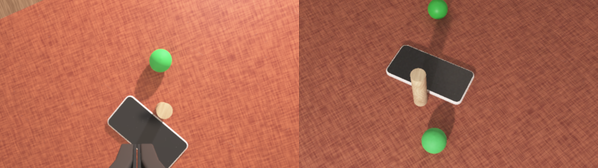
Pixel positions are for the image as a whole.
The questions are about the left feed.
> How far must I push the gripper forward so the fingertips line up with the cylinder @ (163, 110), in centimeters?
14.0 cm.
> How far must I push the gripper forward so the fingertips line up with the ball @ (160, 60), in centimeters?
19.7 cm.
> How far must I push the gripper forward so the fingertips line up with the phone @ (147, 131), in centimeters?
20.8 cm.
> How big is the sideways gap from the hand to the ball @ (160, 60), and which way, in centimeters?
Right 4.0 cm.
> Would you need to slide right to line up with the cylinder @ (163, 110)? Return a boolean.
True
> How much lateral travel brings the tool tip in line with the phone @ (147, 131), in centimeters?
Right 1.9 cm.
